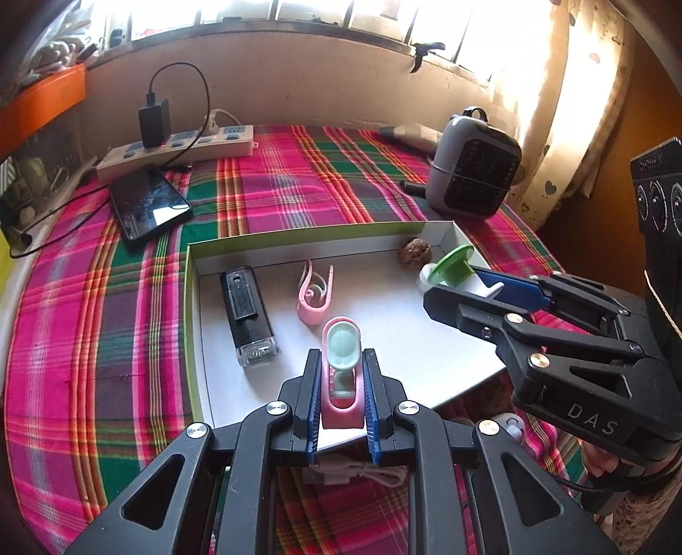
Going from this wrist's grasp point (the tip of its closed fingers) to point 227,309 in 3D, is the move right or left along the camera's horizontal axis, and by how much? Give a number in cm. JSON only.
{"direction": "left", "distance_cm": 7.1}

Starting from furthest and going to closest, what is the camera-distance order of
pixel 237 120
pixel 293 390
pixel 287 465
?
pixel 237 120, pixel 293 390, pixel 287 465

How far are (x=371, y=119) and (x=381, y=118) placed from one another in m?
0.023

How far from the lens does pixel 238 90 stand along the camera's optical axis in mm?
352

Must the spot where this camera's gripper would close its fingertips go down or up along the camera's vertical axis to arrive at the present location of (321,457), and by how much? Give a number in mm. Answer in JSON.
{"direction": "down", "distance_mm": 54}

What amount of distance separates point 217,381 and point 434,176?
0.995 feet

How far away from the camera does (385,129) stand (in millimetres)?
444

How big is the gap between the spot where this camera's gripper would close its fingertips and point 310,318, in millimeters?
51

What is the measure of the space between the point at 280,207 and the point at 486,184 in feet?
0.805

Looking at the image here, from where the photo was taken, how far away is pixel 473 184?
27.1 cm

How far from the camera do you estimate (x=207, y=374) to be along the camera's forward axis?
0.143 m

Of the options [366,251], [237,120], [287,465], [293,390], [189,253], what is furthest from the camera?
[237,120]

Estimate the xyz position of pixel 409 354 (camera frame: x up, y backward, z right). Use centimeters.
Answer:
(-4.6, -18.2, 5.0)

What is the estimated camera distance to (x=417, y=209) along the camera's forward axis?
1.004 ft

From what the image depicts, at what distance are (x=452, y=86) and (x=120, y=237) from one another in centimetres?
69.6

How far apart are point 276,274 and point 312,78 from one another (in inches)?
16.96

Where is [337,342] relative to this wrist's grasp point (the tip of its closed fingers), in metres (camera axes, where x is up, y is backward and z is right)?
(0.013, 0.019, -0.001)

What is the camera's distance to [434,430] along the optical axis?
6.7cm

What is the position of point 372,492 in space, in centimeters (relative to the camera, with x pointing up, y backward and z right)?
(-11.9, -12.1, 1.9)

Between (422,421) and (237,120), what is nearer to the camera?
(422,421)

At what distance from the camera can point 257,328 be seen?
14.9cm

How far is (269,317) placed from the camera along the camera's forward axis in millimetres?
160

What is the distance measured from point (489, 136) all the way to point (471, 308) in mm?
240

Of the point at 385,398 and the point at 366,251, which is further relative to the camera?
the point at 366,251

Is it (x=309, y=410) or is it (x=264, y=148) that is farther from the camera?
(x=264, y=148)

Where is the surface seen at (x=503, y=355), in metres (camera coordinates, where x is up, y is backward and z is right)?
(-0.026, -0.087, 0.064)

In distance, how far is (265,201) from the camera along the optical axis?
0.256 meters
